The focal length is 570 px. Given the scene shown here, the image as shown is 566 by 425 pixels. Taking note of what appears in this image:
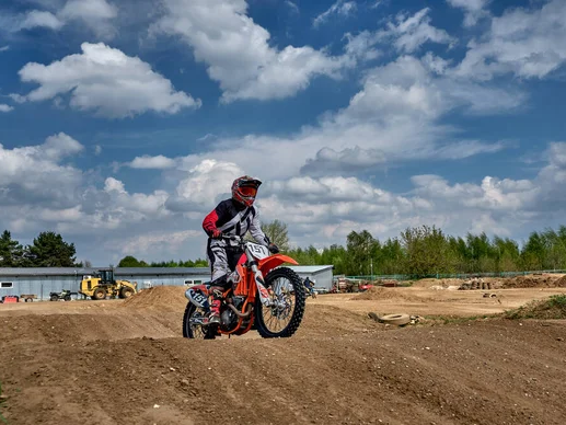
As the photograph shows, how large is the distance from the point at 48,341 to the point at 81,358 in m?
8.32

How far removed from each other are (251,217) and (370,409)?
4553mm

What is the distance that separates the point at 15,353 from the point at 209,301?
3399mm

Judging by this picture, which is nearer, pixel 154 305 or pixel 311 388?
pixel 311 388

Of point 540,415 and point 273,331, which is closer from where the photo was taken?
point 540,415

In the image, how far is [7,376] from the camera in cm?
574

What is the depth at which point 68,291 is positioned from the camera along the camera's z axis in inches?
2480

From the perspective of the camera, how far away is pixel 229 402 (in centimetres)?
564

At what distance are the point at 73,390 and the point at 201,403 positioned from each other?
126 cm

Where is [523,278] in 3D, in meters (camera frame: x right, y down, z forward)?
(25.35, 6.99, 60.28)

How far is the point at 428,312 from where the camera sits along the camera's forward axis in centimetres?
2826

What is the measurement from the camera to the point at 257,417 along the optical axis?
541cm

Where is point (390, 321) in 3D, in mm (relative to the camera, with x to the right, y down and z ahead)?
(4091, 4161, 21764)

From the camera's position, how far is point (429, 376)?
6987 mm

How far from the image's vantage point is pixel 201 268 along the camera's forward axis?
79.1m

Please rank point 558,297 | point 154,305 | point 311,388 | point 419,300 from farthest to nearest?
point 419,300
point 154,305
point 558,297
point 311,388

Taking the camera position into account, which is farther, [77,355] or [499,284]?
[499,284]

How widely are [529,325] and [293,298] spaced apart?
4967 millimetres

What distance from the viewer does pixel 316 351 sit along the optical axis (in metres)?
7.33

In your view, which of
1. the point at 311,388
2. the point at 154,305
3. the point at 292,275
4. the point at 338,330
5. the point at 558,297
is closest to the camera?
the point at 311,388

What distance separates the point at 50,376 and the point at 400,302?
110 feet

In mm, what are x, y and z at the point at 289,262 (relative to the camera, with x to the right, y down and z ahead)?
(99, 760, 8658)

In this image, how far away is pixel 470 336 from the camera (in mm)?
9357
